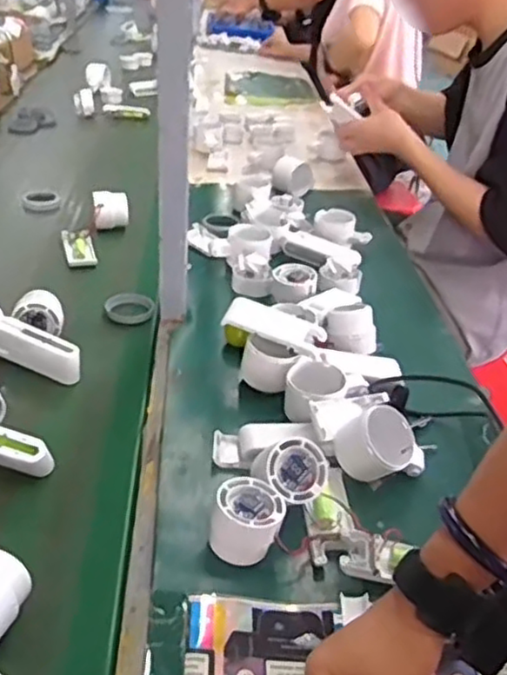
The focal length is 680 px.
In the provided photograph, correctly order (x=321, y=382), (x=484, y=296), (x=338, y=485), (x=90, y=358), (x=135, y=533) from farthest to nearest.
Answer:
(x=484, y=296)
(x=90, y=358)
(x=321, y=382)
(x=338, y=485)
(x=135, y=533)

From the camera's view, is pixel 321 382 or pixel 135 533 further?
pixel 321 382

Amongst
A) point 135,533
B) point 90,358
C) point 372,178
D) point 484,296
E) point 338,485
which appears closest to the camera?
point 135,533

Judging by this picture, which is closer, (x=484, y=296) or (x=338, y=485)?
(x=338, y=485)

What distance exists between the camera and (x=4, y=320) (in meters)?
0.733

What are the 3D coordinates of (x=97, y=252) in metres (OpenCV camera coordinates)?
(-0.222, -0.118, 0.985)

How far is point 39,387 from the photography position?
0.711 meters

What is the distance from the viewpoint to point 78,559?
517 mm

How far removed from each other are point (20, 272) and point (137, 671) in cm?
64.1

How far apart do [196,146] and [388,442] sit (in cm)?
90.9

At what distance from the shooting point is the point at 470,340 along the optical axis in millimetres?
1248

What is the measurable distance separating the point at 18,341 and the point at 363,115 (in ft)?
2.493

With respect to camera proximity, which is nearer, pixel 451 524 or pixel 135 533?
pixel 451 524

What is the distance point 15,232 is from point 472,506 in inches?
33.73

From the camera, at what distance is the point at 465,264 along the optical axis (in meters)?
1.217

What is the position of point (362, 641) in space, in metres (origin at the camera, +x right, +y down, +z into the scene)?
(0.066, 0.184, 0.392)

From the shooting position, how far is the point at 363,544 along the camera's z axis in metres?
0.522

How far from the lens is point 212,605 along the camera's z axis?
0.476 meters

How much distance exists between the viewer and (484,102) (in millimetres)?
1200

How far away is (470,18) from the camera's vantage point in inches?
46.03

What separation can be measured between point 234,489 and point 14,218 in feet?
2.408

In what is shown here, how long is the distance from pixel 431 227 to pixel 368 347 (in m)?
0.638

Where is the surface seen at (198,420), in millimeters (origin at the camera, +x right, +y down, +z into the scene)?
(-53, 81, 649)
